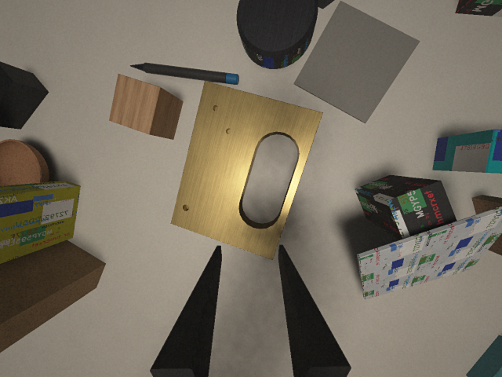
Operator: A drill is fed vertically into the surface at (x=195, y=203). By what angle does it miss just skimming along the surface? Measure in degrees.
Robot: Approximately 90°.
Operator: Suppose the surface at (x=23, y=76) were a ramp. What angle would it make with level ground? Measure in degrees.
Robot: Approximately 90°.
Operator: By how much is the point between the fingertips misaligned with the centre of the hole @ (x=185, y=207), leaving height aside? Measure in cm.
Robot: Approximately 10.1 centimeters.
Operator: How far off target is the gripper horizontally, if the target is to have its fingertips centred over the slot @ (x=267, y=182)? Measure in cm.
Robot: Approximately 4.4 centimeters.
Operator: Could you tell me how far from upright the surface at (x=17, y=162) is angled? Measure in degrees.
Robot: Approximately 89°.
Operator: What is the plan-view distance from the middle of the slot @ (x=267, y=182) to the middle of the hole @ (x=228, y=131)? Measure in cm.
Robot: Approximately 7.7 centimeters.
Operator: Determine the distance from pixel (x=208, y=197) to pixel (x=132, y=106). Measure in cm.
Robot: Approximately 13.3 centimeters.
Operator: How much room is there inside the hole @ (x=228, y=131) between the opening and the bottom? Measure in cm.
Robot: Approximately 0.7 centimeters.
